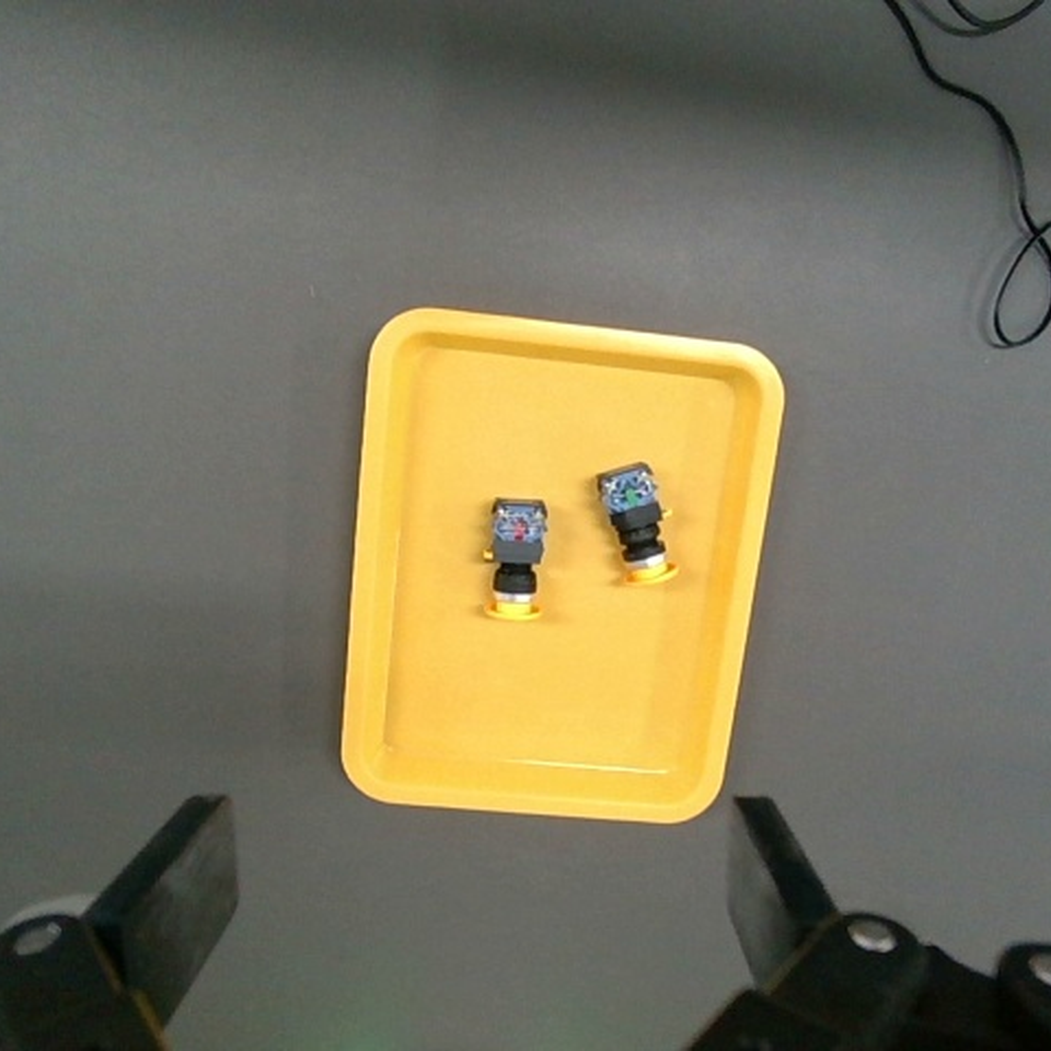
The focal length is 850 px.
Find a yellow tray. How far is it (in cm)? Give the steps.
Location: (590, 710)
Edge pixels: (530, 810), (582, 327)
Apparent size = √((582 − 530)² + (810 − 327)²) = 486 px
Actual size ≈ 33.2 cm
Depth = focal length × actual size ÷ apparent size = 850 × 33.2 ÷ 486 = 58.1 cm
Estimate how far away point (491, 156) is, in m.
0.536
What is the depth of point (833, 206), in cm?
55.1
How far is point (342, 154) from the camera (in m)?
0.532
